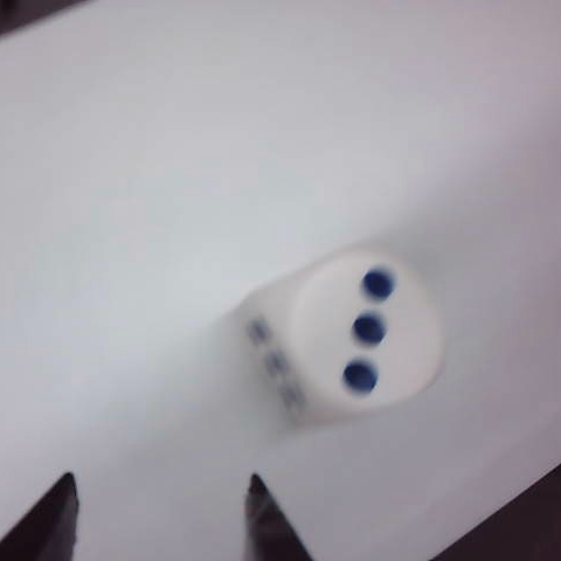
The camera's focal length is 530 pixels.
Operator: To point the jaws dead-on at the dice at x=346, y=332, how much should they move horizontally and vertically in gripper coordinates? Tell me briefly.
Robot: Shift 7.1 centimeters to the right and 6.2 centimeters down.
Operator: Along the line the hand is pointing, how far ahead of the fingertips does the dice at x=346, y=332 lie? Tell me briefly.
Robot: Close to 14.2 centimeters.
